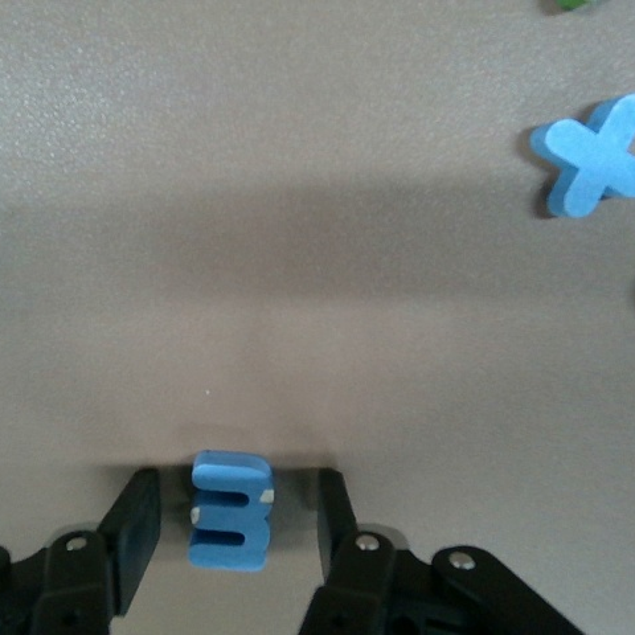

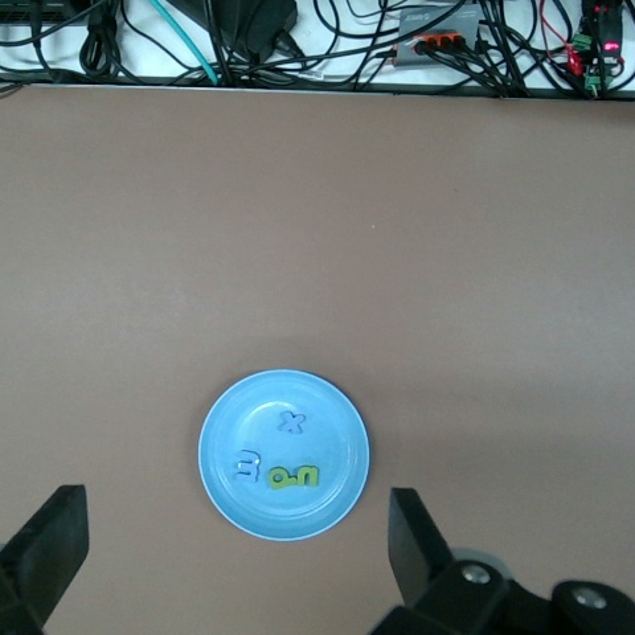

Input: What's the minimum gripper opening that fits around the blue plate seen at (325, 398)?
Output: Approx. 20.1 cm
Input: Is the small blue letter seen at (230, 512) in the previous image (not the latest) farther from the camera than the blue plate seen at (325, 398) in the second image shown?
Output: No
